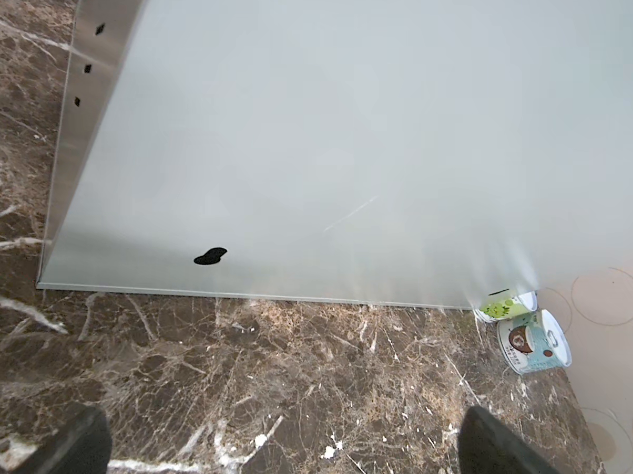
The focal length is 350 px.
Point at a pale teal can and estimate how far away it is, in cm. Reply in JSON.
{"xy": [533, 342], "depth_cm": 48.8}
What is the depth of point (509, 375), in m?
0.497
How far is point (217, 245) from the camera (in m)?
0.187
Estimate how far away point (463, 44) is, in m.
0.097
